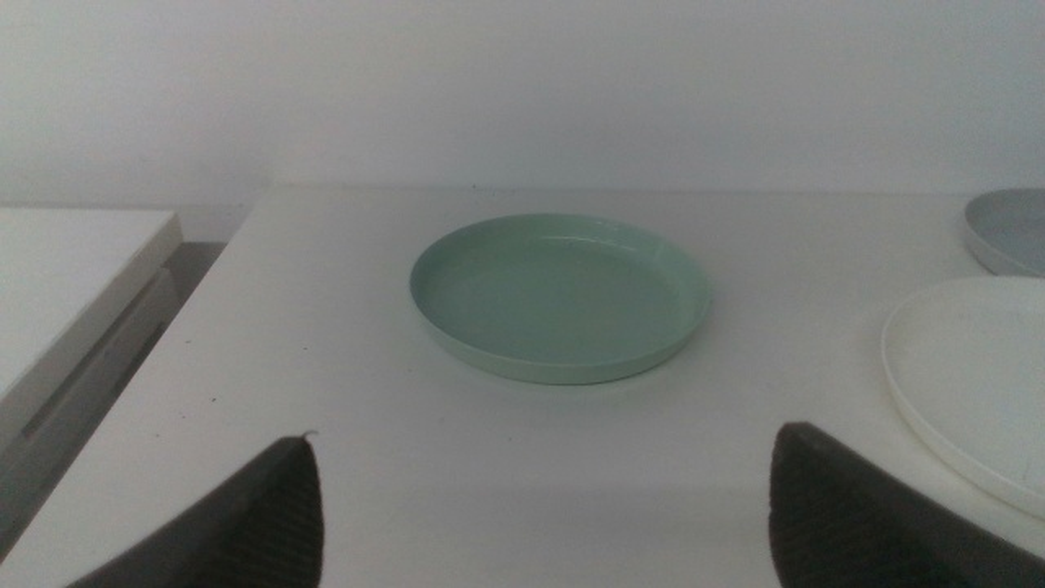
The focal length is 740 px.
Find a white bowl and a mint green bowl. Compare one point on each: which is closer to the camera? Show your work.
White bowl: pixel (982, 384), depth ≈ 40.6 cm
Mint green bowl: pixel (560, 298), depth ≈ 47.7 cm
Comparison: 40.6 < 47.7
Closer: white bowl
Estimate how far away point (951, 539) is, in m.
0.081
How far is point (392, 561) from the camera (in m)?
0.305
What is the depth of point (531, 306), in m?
0.469
